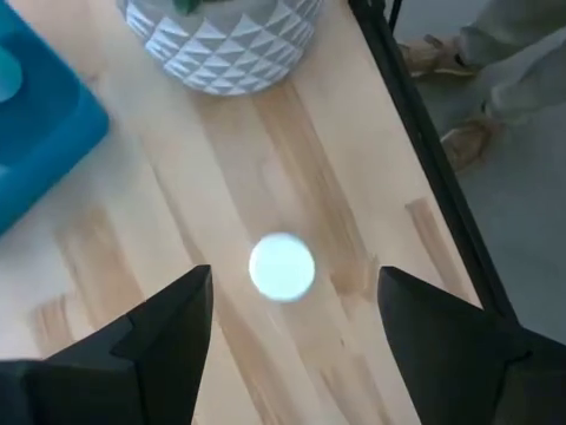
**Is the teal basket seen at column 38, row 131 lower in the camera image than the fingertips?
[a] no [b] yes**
[a]

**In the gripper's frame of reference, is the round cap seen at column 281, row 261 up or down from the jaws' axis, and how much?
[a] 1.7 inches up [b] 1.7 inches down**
[b]

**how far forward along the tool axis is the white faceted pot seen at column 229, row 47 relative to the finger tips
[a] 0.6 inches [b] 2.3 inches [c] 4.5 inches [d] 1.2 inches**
[c]

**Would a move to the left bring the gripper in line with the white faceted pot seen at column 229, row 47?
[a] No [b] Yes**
[b]

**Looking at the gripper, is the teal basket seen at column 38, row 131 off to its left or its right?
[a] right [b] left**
[b]

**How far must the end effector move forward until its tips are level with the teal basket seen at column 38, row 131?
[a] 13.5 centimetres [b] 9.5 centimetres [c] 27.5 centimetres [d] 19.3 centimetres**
[d]

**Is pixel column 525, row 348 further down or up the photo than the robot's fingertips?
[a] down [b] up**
[a]

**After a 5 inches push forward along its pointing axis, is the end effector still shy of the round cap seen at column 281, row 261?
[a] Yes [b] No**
[b]

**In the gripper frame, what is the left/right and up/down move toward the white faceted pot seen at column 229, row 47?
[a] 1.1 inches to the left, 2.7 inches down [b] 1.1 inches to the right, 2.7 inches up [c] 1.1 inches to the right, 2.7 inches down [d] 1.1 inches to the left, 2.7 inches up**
[d]

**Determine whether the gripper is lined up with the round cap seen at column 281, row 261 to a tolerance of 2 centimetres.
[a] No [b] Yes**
[a]

